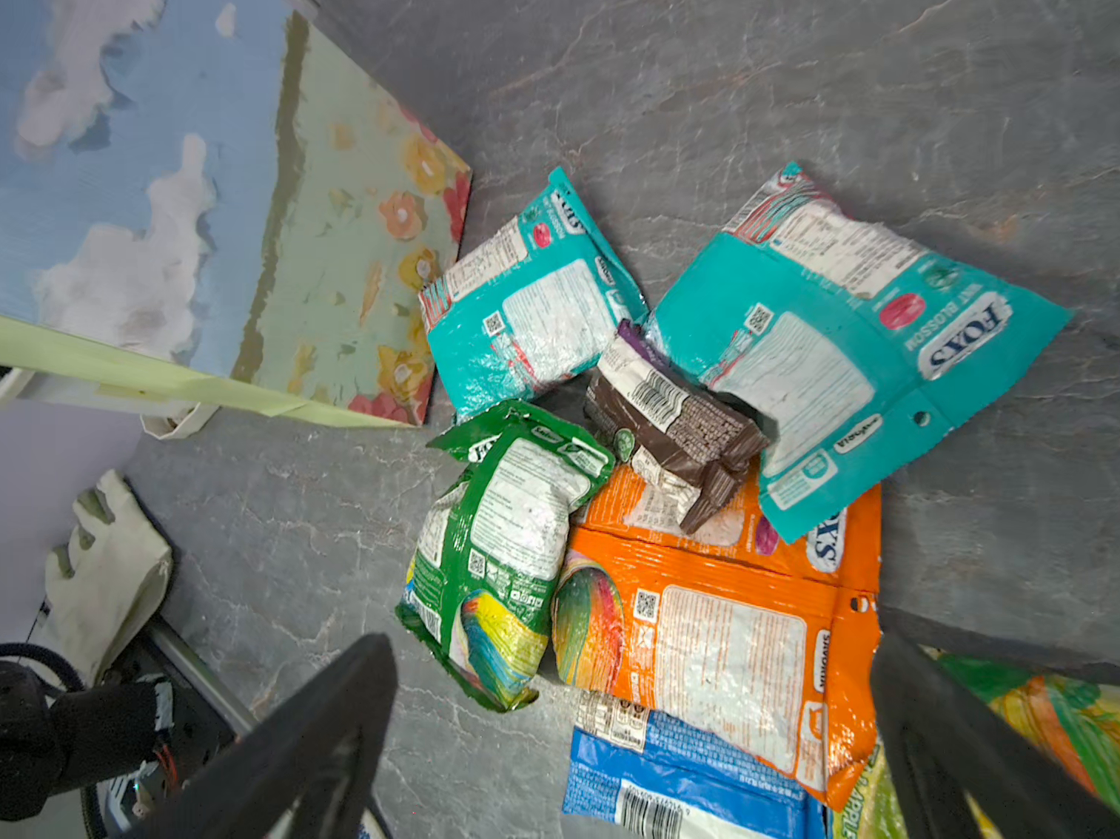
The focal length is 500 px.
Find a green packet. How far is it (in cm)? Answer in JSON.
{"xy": [483, 575], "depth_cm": 26.3}
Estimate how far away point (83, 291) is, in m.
0.209
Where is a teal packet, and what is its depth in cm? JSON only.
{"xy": [857, 334], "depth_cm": 20.0}
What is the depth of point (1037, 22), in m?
0.255
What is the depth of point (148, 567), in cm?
48.3
